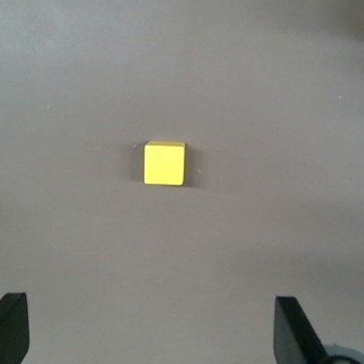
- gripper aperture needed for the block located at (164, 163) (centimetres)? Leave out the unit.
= 5.6
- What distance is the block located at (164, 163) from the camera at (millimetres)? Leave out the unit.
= 556
